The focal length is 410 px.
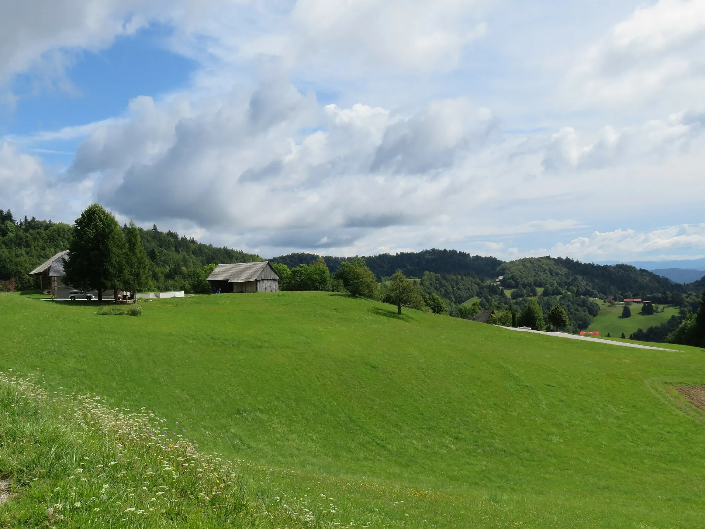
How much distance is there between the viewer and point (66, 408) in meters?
12.6

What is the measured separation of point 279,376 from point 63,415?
20.6 metres

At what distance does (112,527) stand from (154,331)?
35.2 meters

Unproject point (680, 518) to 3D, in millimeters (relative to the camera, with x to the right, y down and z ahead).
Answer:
(13394, 10367, 16527)

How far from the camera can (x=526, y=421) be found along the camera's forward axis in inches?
1125

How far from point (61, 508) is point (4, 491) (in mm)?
1521

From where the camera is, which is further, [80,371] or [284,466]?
[80,371]

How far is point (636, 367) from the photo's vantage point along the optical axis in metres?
45.3

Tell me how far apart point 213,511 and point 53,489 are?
2.46 meters

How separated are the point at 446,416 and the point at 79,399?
21.6m

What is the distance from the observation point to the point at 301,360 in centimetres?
3422

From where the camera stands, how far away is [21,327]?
108 feet

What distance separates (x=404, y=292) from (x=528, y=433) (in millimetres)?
41736

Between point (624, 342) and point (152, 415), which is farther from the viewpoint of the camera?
point (624, 342)

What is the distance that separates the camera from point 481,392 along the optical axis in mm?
32387

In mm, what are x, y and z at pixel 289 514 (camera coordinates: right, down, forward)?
(-1278, 5092, 8304)

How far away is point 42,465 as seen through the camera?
6927 mm

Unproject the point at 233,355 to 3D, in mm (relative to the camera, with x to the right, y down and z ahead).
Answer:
(-9843, 7580, 33871)

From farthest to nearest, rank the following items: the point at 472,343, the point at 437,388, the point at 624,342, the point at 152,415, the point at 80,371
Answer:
the point at 624,342 > the point at 472,343 > the point at 437,388 > the point at 80,371 > the point at 152,415

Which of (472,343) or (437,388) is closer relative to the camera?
(437,388)

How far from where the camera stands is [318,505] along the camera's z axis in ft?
33.9

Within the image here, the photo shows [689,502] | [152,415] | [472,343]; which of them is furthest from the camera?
[472,343]

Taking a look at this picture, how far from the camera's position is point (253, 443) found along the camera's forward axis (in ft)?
71.3
